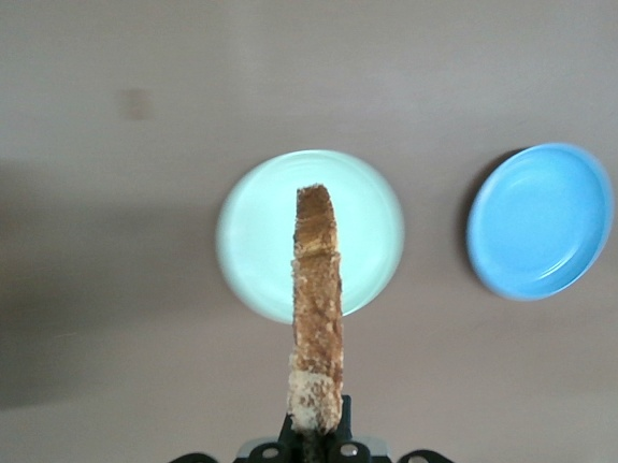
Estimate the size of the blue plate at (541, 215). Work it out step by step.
Real size: about 20.6 cm
Opposite edges: (481, 279), (598, 162)
Apparent size = sqrt((598 - 481)^2 + (279 - 162)^2) = 165 px
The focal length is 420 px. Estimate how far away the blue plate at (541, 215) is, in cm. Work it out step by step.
Distance = focal length * real size / apparent size = 420 * 20.6 / 165 = 52.4 cm
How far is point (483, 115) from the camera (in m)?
0.493
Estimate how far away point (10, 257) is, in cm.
43.1
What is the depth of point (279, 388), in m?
0.537
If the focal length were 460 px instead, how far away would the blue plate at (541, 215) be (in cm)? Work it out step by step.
Distance = focal length * real size / apparent size = 460 * 20.6 / 165 = 57.4 cm
